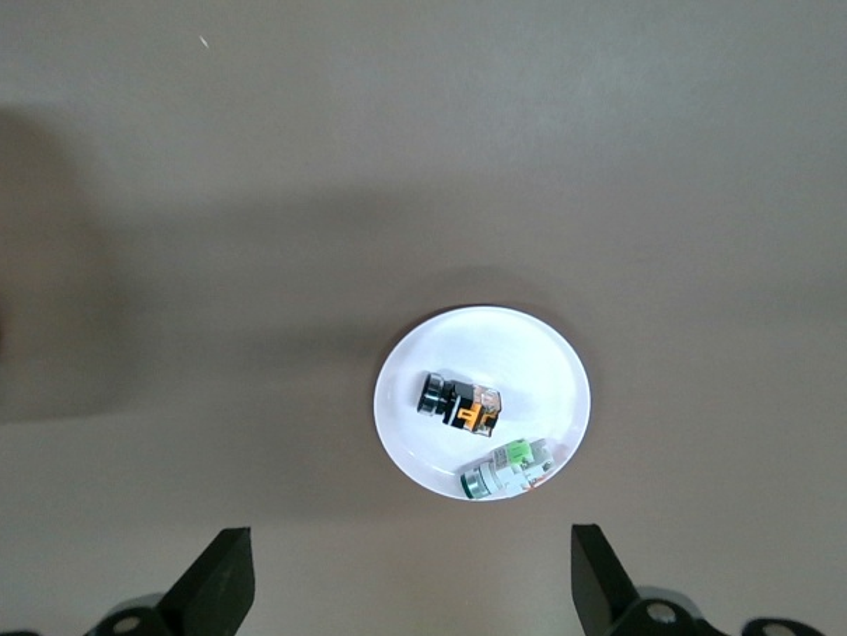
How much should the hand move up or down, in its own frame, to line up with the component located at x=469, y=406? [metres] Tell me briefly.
You'd move 0.028 metres down.

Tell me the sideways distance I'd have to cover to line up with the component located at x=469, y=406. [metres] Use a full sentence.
With respect to the gripper tips, the lateral displacement of the component located at x=469, y=406 is 0.032 metres right.

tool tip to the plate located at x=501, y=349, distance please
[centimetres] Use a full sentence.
The distance from the fingertips to the plate located at x=501, y=349 is 30.4 centimetres.

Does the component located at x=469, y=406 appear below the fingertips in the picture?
No.

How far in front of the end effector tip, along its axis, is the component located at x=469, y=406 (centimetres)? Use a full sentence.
The axial distance from the jaws to the component located at x=469, y=406 is 27.6 centimetres.

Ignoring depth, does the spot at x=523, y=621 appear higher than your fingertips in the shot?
No.

